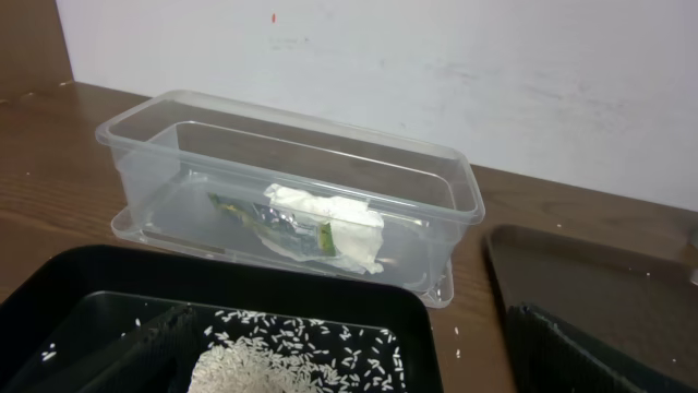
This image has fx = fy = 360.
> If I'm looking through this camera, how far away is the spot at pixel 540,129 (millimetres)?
572 mm
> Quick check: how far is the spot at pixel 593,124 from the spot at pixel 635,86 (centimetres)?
7.3 cm
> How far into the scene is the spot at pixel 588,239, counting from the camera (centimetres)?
47.1 cm
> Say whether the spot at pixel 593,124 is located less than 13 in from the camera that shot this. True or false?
false
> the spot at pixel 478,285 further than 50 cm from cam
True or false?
false
